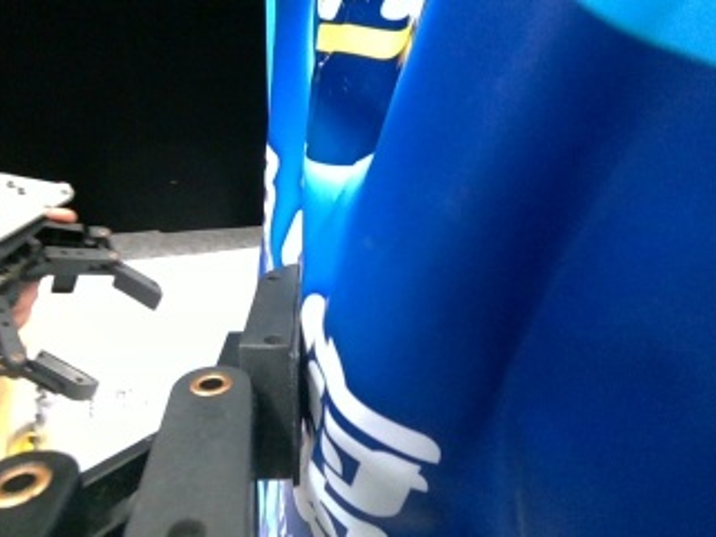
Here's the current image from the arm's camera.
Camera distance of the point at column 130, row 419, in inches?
I'd estimate 14.1 in.
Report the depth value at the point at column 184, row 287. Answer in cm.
The point at column 184, row 287 sits about 46.7 cm away.
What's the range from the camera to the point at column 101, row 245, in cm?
35.0 cm.
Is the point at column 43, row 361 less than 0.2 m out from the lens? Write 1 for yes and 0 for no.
0
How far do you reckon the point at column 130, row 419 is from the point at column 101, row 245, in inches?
Roughly 5.3 in in a straight line.
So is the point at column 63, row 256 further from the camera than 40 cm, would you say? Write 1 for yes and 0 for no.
0
